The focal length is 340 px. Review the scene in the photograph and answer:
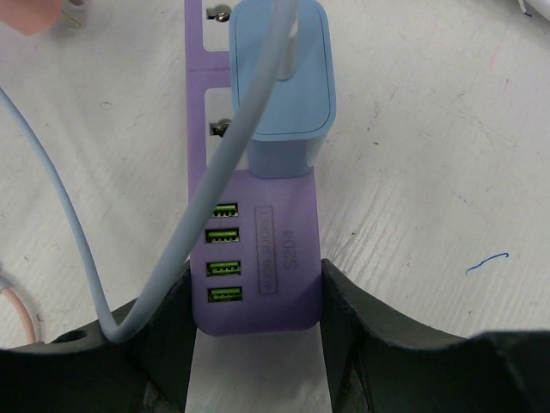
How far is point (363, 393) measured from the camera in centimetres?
7.5

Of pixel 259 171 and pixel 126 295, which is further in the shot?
pixel 126 295

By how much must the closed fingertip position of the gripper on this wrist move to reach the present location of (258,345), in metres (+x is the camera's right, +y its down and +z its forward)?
(-0.002, 0.036, 0.001)

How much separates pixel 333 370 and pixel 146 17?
0.180 m

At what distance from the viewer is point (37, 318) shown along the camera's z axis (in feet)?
0.475

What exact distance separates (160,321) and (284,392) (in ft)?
0.276

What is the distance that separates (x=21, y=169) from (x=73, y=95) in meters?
0.042

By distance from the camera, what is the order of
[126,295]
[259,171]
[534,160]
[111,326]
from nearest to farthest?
1. [111,326]
2. [259,171]
3. [126,295]
4. [534,160]

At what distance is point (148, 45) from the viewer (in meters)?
0.163

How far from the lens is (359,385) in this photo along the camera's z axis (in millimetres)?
79

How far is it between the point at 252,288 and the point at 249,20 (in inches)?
3.38

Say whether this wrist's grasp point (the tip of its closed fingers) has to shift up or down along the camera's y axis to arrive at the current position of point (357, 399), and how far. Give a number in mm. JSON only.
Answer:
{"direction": "down", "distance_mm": 22}

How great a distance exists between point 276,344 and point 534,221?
14.0 cm

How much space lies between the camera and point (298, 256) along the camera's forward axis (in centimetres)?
12.4

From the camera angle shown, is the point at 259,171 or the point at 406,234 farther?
the point at 406,234

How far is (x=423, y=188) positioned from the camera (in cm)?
16.3

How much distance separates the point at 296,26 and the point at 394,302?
0.125 m

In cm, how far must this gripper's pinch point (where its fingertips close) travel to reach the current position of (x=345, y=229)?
4.2

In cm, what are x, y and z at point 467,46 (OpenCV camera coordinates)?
(9.8, -8.5, 17.3)

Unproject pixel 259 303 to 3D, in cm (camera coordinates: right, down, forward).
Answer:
(-0.8, 3.4, 12.1)

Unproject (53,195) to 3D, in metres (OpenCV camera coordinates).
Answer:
(-0.104, -0.006, 0.151)

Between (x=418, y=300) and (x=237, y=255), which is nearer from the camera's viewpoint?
(x=237, y=255)

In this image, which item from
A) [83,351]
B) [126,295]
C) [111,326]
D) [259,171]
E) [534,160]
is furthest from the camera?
[534,160]

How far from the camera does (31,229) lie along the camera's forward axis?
0.149m

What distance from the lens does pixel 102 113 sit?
157 mm

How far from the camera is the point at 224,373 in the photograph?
0.147 metres

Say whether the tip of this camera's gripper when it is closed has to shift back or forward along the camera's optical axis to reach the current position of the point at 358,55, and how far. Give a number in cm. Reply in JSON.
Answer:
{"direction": "forward", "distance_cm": 2.1}
